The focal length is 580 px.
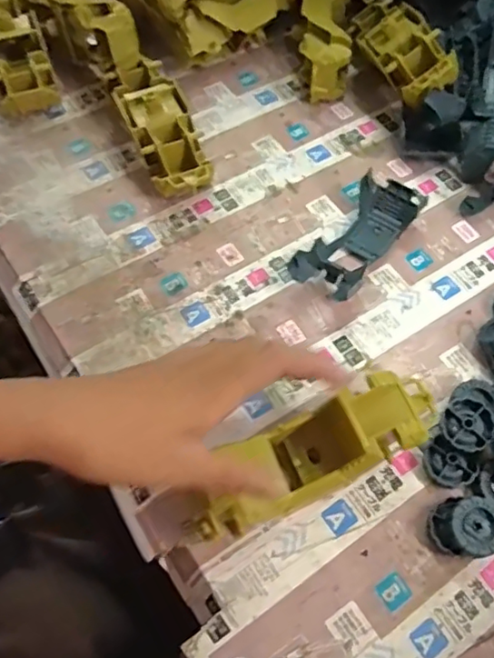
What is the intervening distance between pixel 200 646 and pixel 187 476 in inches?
5.16

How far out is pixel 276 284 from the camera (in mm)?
494

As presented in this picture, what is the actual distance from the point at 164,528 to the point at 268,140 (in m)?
0.379

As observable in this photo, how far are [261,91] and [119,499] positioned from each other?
0.438 m

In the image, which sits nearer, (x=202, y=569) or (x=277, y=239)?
(x=202, y=569)

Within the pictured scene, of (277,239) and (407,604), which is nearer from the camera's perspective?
(407,604)

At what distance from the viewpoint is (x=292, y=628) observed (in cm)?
36.2

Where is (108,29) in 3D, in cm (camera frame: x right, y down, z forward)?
(-12.3, -27.4, 56.4)

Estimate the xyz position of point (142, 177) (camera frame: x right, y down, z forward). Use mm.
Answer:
(-95, -142, 569)

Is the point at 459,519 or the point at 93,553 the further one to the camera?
the point at 93,553

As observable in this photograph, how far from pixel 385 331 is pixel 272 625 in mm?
233

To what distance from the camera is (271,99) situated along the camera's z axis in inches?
24.19

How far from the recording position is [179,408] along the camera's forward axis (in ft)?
1.032

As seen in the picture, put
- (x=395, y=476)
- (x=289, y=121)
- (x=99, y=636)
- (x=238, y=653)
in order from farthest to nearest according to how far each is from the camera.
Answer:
1. (x=289, y=121)
2. (x=99, y=636)
3. (x=395, y=476)
4. (x=238, y=653)

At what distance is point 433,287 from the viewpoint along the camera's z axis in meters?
0.479

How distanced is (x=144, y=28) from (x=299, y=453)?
0.482 meters

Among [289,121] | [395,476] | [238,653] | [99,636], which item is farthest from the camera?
[289,121]

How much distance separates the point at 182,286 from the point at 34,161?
0.688 ft

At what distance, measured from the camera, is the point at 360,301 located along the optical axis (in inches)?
18.77

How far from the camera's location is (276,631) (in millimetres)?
363

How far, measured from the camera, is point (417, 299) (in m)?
0.474

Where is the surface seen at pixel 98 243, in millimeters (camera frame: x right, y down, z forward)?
(-127, -74, 531)

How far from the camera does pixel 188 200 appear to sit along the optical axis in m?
0.548
